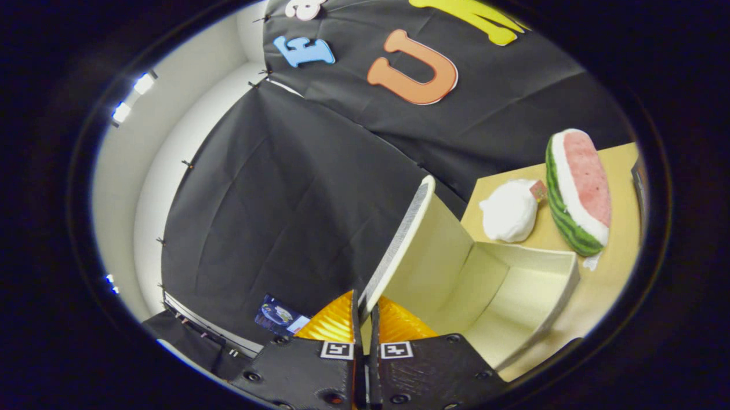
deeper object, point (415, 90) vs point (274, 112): Point (274, 112).
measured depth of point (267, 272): 87.2cm.
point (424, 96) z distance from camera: 54.6cm.
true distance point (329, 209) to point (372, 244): 30.3cm.
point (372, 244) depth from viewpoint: 94.0cm.
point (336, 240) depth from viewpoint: 93.9cm.
